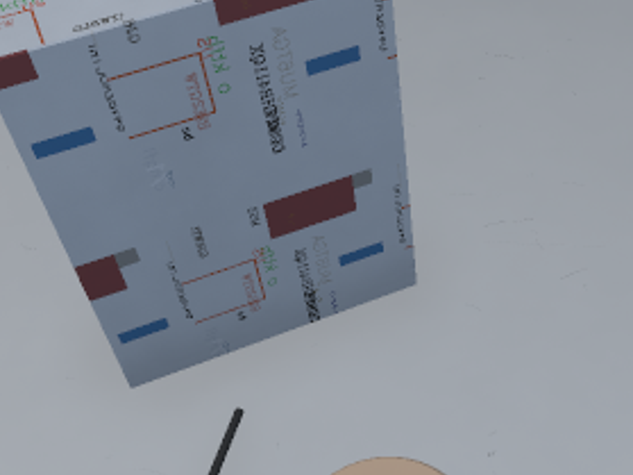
Q: Relative to the point at 173,317, how far back does the point at 418,194 sit? Answer in inches.
A: 4.1 inches.
Q: If I'm looking through this camera, how far away is the box located at 212,126? Answer in inches.
A: 17.3 inches.
Q: The point at 243,42 or the point at 395,242, which one's closer?
A: The point at 243,42.
